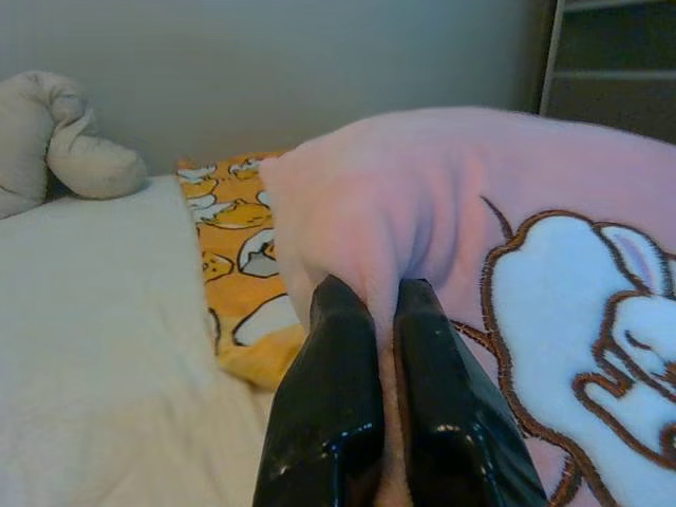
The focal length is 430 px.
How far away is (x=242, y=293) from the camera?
57.9 cm

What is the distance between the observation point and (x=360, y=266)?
0.289 ft

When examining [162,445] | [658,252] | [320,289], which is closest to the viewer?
[320,289]

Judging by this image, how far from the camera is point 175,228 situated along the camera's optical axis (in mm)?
815

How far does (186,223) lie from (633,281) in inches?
31.84

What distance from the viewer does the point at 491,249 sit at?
0.408 ft

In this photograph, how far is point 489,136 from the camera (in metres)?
0.158

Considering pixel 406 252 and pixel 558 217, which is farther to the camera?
pixel 558 217

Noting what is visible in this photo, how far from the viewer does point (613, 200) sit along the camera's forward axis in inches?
5.75

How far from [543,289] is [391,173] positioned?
0.174 ft

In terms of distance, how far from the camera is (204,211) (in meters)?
0.882

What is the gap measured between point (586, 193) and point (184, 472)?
1.144 ft

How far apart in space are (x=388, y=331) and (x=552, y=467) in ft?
0.154

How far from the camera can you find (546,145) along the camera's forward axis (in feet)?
0.529

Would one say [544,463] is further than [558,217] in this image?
No

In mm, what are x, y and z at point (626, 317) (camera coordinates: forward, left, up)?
(117, -78, -17)

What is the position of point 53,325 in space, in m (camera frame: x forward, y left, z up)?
(0.551, 0.370, -0.090)

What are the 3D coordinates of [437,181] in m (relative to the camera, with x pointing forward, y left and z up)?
(0.127, -0.029, 0.022)

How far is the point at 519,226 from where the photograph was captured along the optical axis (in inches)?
5.22

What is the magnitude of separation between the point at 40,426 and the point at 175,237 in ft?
1.398

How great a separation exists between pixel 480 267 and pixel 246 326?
0.421 meters

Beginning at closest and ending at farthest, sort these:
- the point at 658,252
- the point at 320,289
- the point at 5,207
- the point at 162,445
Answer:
the point at 320,289, the point at 658,252, the point at 162,445, the point at 5,207

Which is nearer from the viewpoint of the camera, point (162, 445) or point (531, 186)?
point (531, 186)
